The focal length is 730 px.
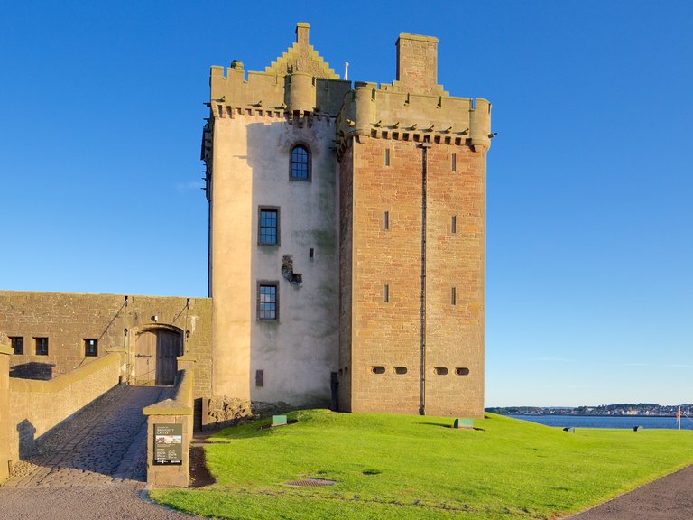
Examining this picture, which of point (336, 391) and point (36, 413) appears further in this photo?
point (336, 391)

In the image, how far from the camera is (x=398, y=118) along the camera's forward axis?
32706 millimetres

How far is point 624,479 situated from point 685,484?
1.45 meters

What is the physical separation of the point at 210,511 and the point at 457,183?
933 inches

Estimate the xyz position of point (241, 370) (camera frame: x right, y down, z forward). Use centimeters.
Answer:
(-485, 509, 3356)

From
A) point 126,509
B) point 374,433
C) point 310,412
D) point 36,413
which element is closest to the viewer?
point 126,509

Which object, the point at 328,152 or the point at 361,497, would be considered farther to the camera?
the point at 328,152

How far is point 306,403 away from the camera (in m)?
33.8

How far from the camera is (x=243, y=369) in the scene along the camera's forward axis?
1323 inches

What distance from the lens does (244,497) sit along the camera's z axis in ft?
42.1

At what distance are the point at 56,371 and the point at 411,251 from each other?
15970mm

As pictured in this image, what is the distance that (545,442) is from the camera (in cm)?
2634

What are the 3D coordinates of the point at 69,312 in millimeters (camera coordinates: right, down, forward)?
(-11848, 2253, 30819)

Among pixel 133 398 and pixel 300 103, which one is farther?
pixel 300 103

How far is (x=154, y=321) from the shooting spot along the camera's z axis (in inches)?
1268

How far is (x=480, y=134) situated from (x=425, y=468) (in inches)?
771

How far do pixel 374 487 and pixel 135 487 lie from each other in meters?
4.60

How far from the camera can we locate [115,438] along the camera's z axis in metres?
19.0

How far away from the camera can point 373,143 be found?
32.3 meters

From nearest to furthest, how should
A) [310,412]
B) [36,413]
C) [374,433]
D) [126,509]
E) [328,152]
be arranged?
[126,509] → [36,413] → [374,433] → [310,412] → [328,152]

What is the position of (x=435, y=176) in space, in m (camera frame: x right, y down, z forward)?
(3.96, -3.73, 32.83)

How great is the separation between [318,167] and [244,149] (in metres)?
3.60

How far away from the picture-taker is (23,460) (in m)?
16.4
